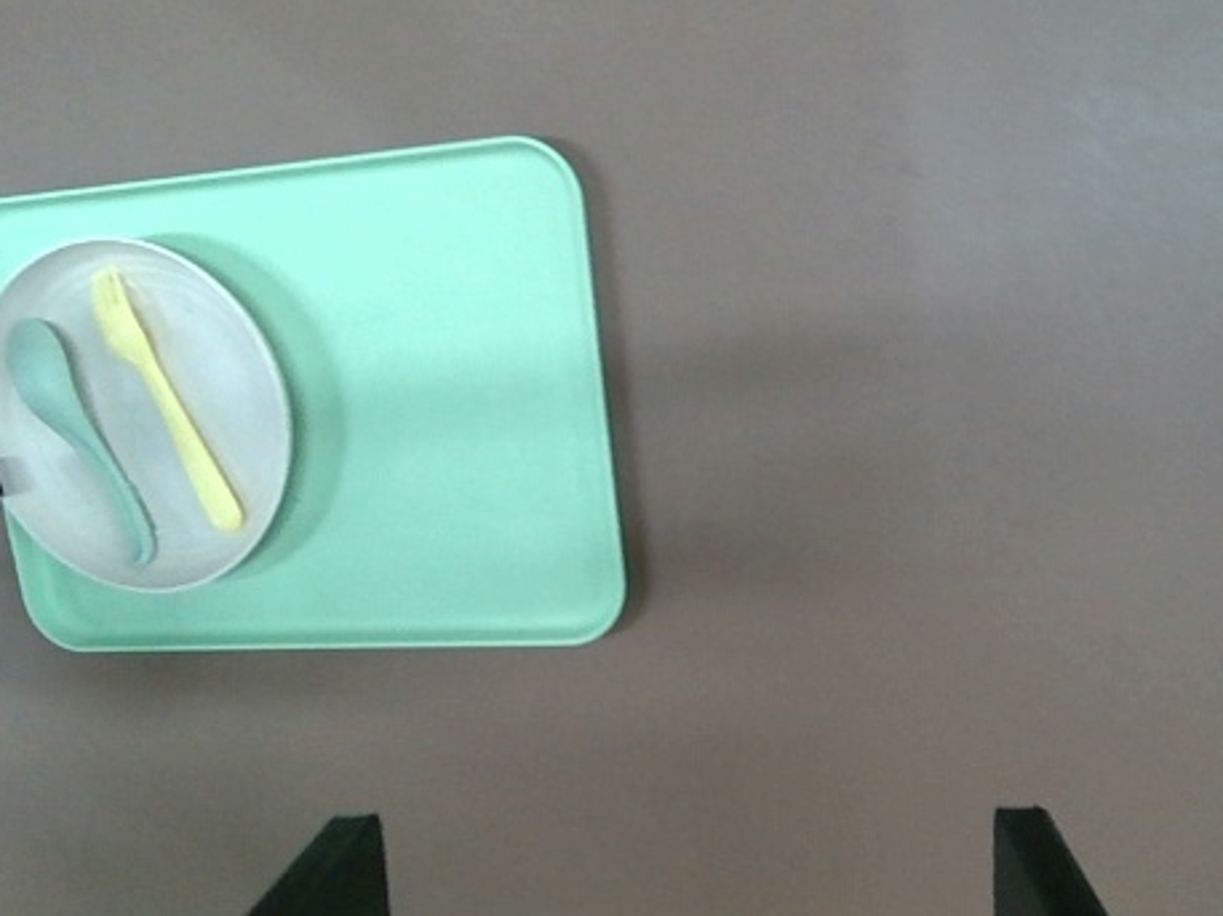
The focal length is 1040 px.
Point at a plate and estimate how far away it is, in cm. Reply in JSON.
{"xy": [209, 345], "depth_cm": 56.8}
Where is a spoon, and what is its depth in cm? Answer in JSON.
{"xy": [38, 359], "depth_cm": 55.6}
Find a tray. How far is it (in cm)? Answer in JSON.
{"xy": [417, 284], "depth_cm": 54.1}
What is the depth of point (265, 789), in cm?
62.3
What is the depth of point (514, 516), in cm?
55.5
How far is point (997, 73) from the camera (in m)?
0.471
